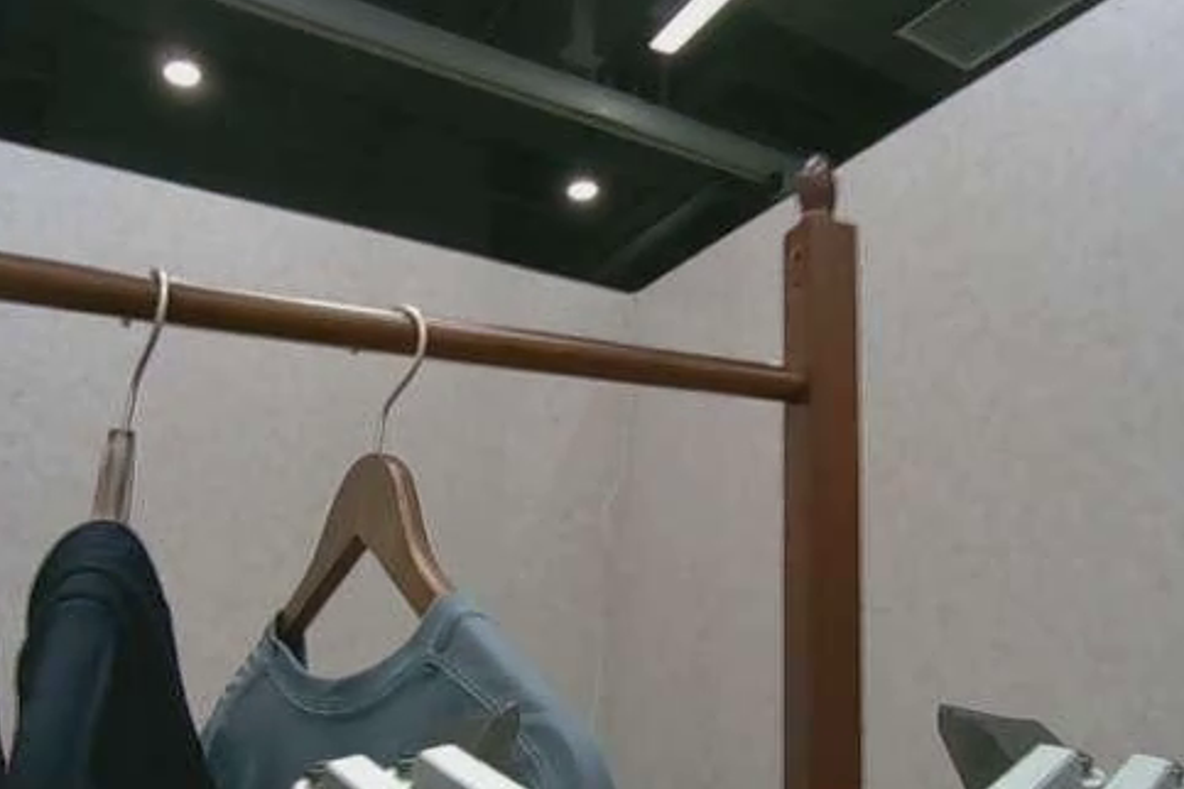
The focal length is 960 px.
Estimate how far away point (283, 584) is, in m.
2.063
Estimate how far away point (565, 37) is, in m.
4.235
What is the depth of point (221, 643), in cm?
199.2
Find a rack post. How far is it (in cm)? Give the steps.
Location: (824, 731)
Edge pixels: (785, 482), (859, 482)
Span in pixels = 859 − 785 = 74 px
Real span ≈ 4.3 cm
Distance from the camera = focal length × real span ÷ span in pixels = 960 × 4.3 ÷ 74 = 55.8 cm
